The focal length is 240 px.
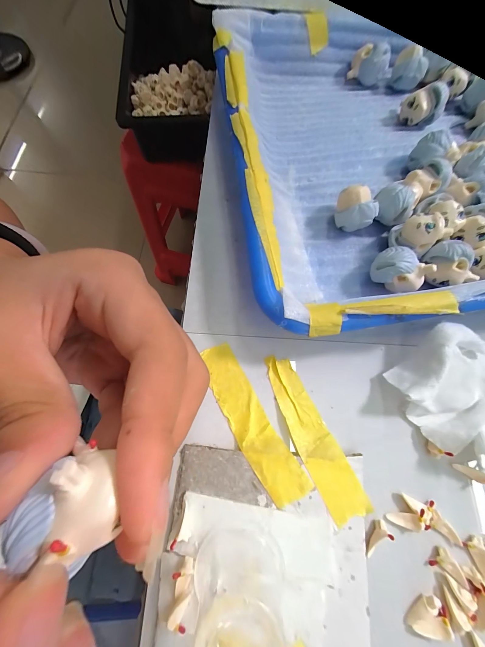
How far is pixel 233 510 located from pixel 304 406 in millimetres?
59

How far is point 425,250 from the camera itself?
141 mm

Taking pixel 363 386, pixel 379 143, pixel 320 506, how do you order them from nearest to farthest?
pixel 320 506
pixel 363 386
pixel 379 143

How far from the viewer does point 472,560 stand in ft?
0.360

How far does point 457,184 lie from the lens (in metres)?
0.152

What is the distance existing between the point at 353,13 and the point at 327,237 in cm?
19.5

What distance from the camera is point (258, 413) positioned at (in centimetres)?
12.8

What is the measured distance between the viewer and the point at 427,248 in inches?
5.50

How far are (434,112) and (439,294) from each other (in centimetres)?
15.6

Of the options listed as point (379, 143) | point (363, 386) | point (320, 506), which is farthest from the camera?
point (379, 143)

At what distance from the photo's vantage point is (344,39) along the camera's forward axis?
195 millimetres

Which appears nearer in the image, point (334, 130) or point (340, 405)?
point (340, 405)

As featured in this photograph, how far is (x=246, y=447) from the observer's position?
0.394 feet

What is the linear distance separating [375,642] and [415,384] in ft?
0.364

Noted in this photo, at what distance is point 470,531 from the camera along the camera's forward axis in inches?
4.50

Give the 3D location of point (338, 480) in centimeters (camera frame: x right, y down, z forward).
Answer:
(4.7, 7.7, 11.6)

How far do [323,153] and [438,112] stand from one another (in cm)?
9.0

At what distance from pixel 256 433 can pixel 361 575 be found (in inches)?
2.95

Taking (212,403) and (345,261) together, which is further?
(345,261)

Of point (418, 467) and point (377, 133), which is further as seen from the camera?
point (377, 133)

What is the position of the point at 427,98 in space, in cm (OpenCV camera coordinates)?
(13.4, -16.2, 17.2)

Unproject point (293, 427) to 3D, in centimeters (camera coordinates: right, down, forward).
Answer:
(2.7, 5.4, 12.4)

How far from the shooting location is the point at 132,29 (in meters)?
0.582
